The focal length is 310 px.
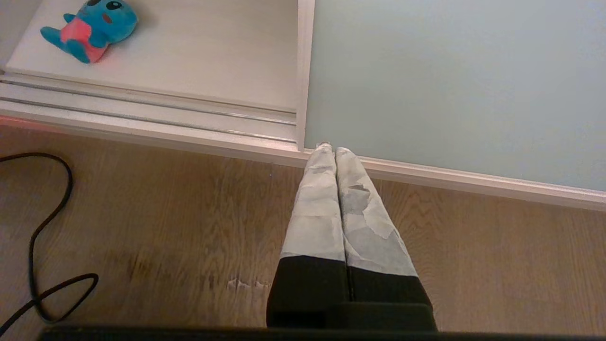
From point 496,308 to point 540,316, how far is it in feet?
0.311

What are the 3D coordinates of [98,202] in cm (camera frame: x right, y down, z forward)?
(-46.3, 6.8, 67.4)

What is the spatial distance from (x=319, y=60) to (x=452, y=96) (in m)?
0.188

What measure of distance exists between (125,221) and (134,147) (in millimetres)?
175

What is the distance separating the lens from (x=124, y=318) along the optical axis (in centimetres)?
59.1

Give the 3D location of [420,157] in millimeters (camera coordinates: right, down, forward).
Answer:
(225, -29, 601)

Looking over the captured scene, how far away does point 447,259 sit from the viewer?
675mm

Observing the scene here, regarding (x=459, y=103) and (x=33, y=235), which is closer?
(x=459, y=103)

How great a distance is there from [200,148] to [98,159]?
240 millimetres

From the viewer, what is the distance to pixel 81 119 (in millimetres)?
657

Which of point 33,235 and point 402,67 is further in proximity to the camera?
point 33,235

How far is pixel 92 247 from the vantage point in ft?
2.114

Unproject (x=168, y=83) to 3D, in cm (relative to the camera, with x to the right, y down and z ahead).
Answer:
(-30.9, -19.8, 68.2)

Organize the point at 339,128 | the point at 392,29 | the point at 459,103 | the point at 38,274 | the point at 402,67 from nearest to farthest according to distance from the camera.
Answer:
the point at 392,29, the point at 402,67, the point at 459,103, the point at 339,128, the point at 38,274

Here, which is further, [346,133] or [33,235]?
[33,235]

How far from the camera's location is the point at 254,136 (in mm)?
663

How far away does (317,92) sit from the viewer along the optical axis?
0.440 meters

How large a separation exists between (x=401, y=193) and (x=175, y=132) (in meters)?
0.526

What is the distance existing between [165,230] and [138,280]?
111 mm

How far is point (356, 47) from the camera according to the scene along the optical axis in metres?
0.344

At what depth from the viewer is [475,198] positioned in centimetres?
72.0

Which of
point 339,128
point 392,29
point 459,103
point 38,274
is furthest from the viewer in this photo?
point 38,274

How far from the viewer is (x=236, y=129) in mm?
665
